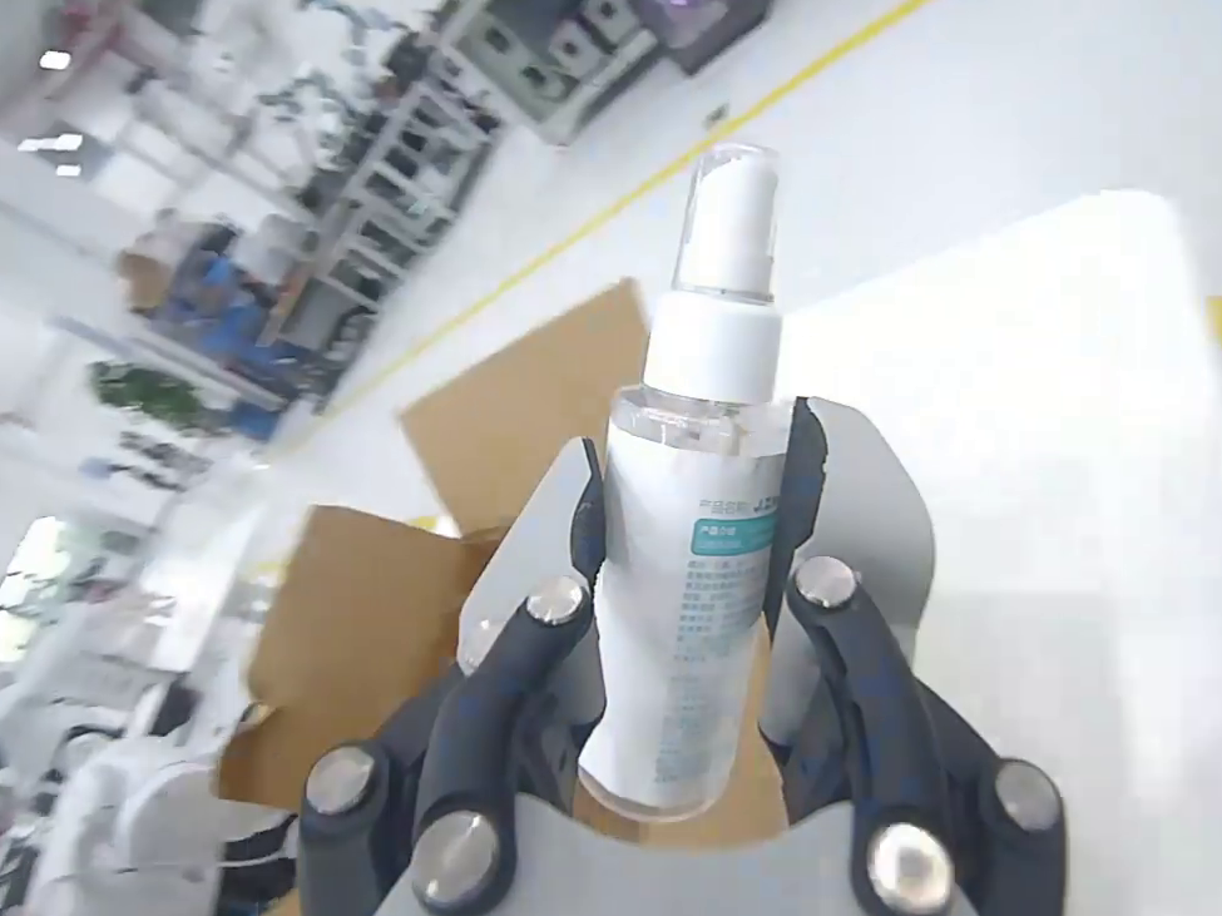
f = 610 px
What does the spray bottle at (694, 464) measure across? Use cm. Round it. 3
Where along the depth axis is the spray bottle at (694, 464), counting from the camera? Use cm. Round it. 11
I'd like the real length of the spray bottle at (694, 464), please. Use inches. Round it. 5
